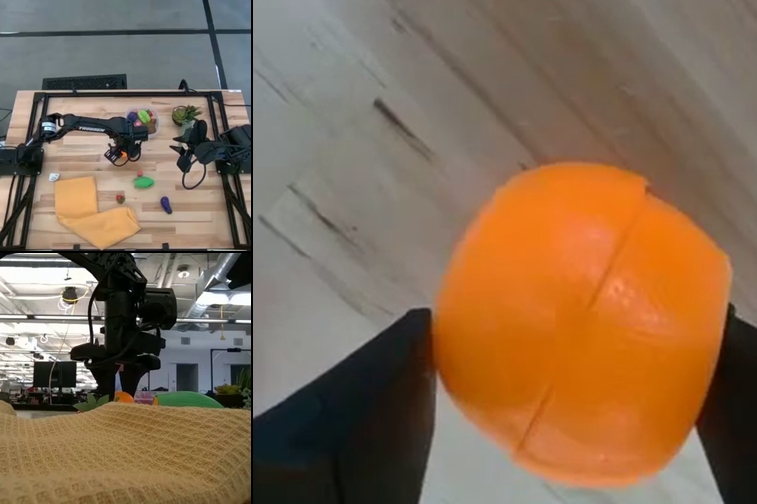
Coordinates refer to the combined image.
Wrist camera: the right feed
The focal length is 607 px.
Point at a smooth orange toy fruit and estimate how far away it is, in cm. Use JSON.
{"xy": [583, 320], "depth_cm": 8.6}
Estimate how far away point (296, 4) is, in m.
0.116
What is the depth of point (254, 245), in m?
0.133
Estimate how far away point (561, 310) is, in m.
0.086
